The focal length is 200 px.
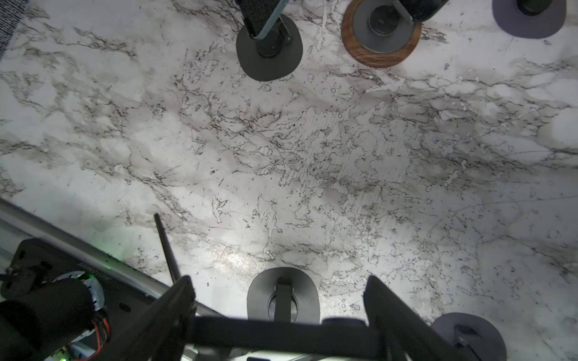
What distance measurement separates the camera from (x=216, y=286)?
0.24m

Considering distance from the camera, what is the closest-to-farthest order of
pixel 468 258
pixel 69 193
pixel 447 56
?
pixel 468 258 < pixel 447 56 < pixel 69 193

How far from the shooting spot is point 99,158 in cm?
27.2

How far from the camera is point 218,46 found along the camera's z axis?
10.76 inches

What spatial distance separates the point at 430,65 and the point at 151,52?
367 millimetres

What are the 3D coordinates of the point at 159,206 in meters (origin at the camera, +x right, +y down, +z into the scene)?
(-0.157, 0.037, 0.259)

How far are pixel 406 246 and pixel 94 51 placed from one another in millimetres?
479

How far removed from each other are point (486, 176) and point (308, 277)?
0.23 m

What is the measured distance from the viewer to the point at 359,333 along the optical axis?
73mm

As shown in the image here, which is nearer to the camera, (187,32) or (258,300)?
(258,300)

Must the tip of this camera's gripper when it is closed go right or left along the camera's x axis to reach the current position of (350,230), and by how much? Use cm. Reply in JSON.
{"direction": "right", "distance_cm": 8.0}

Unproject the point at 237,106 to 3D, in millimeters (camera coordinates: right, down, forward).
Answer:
(-57, -83, 263)

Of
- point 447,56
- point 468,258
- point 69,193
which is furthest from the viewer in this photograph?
point 69,193

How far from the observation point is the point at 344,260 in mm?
235

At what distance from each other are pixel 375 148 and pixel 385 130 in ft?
0.08

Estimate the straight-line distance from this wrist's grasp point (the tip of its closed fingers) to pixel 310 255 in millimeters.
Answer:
152

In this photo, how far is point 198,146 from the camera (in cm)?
26.2

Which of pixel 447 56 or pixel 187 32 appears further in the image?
pixel 187 32

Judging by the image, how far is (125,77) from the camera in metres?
0.28

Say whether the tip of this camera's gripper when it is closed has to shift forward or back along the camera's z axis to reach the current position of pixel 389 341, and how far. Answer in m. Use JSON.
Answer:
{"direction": "back", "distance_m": 0.017}

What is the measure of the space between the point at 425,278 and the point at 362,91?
0.22 meters

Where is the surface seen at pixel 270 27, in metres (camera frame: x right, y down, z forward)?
(-0.010, -0.128, 0.188)

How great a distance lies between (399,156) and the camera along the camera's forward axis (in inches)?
9.53

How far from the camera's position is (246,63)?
0.27m

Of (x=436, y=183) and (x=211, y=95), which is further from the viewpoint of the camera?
(x=211, y=95)

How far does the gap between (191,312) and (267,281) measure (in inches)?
6.23

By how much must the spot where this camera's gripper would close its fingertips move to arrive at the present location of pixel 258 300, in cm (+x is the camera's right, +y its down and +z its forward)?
(-2.8, 8.7, 14.3)
